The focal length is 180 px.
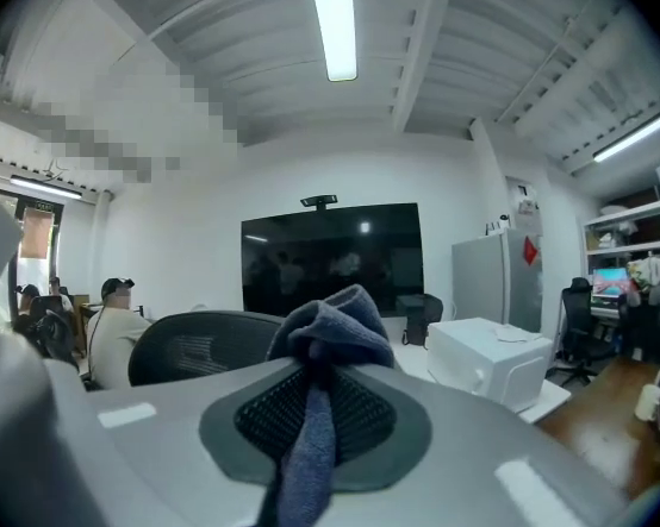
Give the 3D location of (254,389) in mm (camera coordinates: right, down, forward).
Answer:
(-30, 51, 61)

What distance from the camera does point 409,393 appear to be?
62mm

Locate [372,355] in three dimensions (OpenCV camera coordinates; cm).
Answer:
(2.6, 5.6, 10.1)

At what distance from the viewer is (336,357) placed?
0.101m

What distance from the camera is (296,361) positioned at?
0.097m

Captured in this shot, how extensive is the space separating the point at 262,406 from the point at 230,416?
19mm

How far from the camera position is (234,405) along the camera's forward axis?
49mm

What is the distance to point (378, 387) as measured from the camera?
0.225 ft

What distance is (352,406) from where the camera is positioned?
0.256 feet

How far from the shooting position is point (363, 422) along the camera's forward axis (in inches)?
2.69

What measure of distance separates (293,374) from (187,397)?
5.3 centimetres

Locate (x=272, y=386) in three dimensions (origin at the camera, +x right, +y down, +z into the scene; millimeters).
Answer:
(-25, 53, 67)

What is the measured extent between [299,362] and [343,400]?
33 millimetres

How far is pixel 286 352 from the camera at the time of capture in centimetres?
10.0

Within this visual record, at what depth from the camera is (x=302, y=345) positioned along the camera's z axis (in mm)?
99

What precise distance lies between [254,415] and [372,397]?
0.048 m
